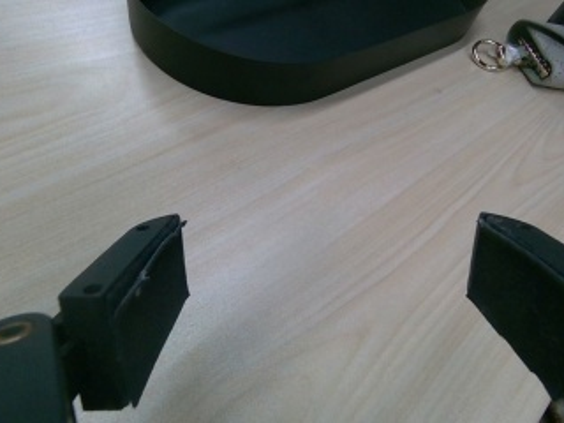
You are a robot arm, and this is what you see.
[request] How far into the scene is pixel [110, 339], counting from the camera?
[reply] About 6.5 cm.
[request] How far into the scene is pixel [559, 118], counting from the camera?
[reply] About 27.1 cm.
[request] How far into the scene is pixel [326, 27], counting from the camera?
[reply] About 27.1 cm.
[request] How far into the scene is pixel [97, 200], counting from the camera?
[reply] About 16.5 cm.
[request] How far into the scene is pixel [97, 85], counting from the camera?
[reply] About 20.0 cm.
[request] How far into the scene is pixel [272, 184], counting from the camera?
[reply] About 18.8 cm.
